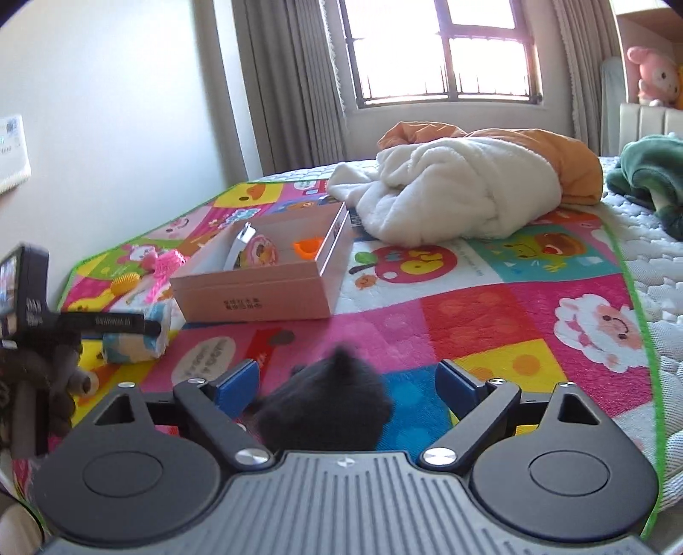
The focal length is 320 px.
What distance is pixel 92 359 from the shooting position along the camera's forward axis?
0.317 m

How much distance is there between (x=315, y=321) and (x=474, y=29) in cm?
248.5

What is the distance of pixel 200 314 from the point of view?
36.1 cm

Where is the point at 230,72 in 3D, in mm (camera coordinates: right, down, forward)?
(-569, -1053, 1216)

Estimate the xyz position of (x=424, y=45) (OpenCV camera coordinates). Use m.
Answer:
(0.558, -1.727, 1.729)

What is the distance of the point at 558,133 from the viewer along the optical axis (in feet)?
5.914

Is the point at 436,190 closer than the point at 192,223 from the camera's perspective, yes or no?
Yes

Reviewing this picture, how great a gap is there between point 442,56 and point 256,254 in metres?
2.234

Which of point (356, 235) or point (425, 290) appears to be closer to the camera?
point (425, 290)

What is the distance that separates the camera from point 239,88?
1321 millimetres

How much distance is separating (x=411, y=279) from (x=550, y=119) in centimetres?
237.0

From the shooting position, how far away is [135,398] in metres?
0.070

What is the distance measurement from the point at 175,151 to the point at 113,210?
15.95 inches

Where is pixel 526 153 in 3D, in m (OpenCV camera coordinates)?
(0.306, -0.229, 0.443)

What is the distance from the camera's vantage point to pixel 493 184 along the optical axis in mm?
427

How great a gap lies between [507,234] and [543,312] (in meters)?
0.206

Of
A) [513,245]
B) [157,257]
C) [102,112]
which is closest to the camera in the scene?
[513,245]

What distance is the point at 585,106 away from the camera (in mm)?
1539

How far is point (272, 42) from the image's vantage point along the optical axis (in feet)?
5.266

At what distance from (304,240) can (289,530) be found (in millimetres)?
437

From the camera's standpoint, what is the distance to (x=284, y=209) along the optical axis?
0.760m

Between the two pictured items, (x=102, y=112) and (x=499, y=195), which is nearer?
(x=499, y=195)

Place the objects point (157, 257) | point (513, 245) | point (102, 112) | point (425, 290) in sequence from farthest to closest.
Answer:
1. point (102, 112)
2. point (157, 257)
3. point (513, 245)
4. point (425, 290)
